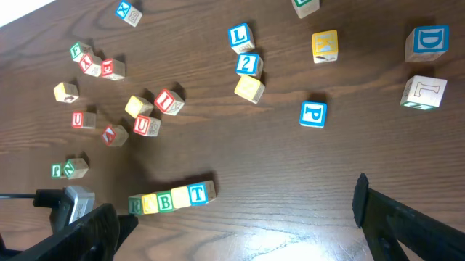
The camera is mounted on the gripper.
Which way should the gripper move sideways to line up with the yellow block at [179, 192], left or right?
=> left
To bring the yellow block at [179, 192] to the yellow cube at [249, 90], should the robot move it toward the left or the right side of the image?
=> right
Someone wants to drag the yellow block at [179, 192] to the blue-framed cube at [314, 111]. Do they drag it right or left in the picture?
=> right
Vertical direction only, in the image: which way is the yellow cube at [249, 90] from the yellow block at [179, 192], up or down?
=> up
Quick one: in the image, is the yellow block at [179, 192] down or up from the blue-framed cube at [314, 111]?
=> down
